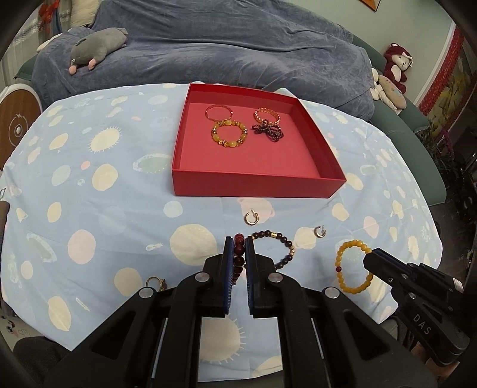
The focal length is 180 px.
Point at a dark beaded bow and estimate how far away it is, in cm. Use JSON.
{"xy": [268, 131], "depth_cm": 33.2}
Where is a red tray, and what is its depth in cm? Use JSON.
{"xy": [256, 186], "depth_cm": 22.8}
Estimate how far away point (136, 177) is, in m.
0.227
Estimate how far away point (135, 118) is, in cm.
29.4
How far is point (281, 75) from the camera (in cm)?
78.9
